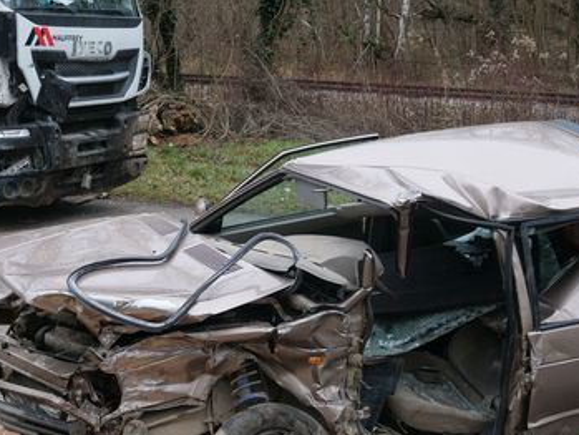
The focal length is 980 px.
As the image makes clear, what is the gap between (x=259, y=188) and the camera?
485 cm

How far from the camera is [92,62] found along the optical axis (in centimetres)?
932

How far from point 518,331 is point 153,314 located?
1.49 m

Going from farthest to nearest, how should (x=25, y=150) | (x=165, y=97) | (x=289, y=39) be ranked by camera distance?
(x=289, y=39), (x=165, y=97), (x=25, y=150)

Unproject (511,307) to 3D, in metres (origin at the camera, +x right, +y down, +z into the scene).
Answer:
(0.91, 0.37, 4.07)

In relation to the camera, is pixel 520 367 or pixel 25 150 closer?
pixel 520 367

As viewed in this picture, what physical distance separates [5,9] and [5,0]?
81mm

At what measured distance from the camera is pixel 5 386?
3.87 meters

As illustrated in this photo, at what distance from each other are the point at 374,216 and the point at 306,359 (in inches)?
56.0

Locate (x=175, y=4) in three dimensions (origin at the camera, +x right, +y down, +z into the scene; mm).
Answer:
(-1769, -3292, 15170)

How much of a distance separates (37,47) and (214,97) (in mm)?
6297

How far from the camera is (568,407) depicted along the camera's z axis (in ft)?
13.6

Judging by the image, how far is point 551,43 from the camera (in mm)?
21985

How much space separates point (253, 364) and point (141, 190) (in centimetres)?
778

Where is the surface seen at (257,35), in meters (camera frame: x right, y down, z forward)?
(-0.51, -2.93, 15.92)

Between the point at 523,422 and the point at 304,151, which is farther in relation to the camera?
the point at 304,151

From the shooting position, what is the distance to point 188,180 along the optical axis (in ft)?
38.6

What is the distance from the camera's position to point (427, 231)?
5023 millimetres

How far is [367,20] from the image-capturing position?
853 inches

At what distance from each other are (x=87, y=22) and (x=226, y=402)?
6.13 metres

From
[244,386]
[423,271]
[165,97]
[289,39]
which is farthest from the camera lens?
[289,39]

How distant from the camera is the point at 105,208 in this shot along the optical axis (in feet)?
35.2

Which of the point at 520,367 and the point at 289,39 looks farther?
the point at 289,39
